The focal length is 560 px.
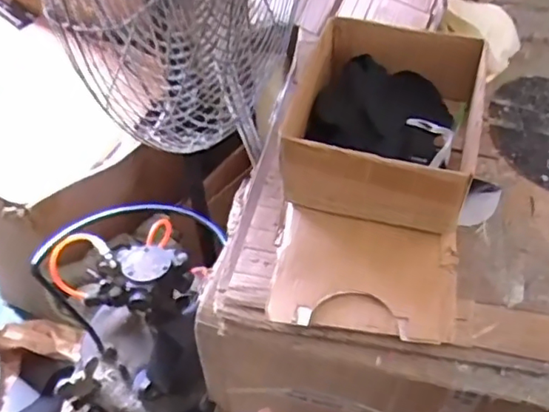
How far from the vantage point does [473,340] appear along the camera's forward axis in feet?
2.43

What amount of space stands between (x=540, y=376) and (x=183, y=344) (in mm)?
616

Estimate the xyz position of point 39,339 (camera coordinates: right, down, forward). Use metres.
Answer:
(-0.554, 0.325, 1.430)

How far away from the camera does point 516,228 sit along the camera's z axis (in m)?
0.87

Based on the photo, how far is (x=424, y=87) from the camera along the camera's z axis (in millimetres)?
1015

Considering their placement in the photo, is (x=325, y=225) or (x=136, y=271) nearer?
(x=325, y=225)

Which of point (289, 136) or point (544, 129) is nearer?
point (289, 136)

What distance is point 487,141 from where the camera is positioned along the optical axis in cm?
101.3

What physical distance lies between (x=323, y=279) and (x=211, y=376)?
10.18 inches

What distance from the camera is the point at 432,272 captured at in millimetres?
822

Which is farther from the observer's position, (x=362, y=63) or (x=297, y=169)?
(x=362, y=63)

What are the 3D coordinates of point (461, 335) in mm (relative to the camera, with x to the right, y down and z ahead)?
(260, 181, 748)

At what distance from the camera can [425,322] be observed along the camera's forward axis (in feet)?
2.49

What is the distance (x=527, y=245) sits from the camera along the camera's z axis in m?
0.84

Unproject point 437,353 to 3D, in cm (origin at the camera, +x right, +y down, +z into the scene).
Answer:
(22.6, 20.4, 74.6)

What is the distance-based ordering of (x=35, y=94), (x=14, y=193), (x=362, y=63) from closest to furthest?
(x=362, y=63), (x=14, y=193), (x=35, y=94)

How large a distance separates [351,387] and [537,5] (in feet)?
3.15

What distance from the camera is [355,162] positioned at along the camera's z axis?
30.59 inches

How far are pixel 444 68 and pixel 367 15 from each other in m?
0.29

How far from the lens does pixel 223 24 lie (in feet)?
3.16

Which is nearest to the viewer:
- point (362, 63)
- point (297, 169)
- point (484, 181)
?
point (297, 169)

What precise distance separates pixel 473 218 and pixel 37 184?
1.05 meters

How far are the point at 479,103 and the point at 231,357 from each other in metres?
0.55
